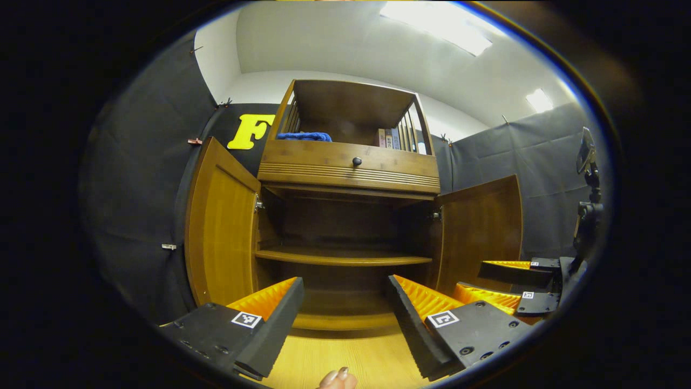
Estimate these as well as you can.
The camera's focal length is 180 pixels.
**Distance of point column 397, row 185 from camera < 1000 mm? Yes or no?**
Yes.

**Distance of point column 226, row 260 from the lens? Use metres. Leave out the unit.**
0.251

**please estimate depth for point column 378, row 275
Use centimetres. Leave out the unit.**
80.6

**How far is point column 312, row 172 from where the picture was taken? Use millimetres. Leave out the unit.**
475

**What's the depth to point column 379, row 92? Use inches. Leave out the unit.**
27.0

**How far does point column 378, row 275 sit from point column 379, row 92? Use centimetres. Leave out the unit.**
105.0

